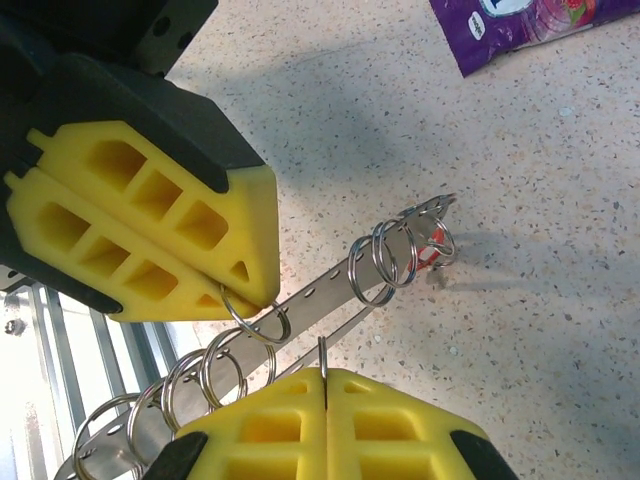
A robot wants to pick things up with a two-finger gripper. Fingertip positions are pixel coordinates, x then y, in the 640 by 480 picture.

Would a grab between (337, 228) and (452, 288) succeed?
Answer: Yes

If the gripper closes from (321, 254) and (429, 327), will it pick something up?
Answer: Yes

